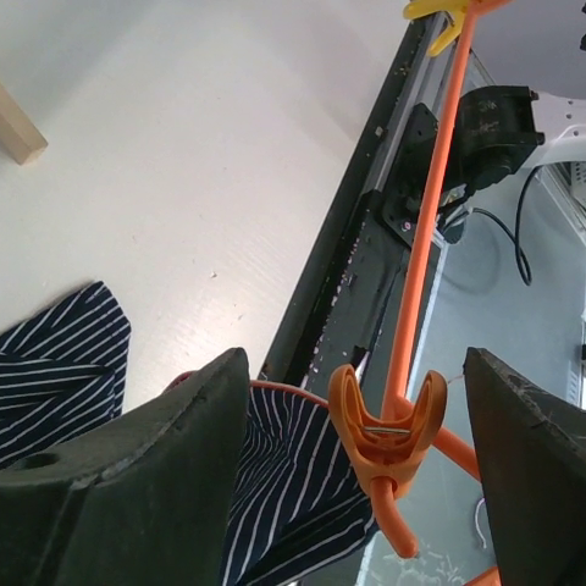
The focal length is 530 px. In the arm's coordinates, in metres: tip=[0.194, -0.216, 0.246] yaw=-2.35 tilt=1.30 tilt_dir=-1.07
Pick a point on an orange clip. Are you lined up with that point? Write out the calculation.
Orange clip: at (387, 446)
Going straight down, the gripper lands at: (76, 408)
Offset right in the picture ≈ 0.016 m
Offset up in the picture ≈ -0.025 m
Picture right, in the arm's axes = (cos(yaw), sin(yaw)) = (cos(-2.35), sin(-2.35)) = (-0.703, -0.711)
Picture up, in the arm's axes = (-sin(yaw), cos(yaw)) = (0.711, -0.703)
Move = offset right × picture right + offset up × picture up = 0.016 × (-0.703, -0.711) + (-0.025) × (0.711, -0.703) = (-0.029, 0.006) m
New position = tip + move = (0.194, -0.216) + (-0.029, 0.006) = (0.165, -0.210) m
Distance to move = √((-0.029)² + 0.006²) = 0.030 m
Lined up (within 0.02 m)? 0.030 ≥ 0.02, so no
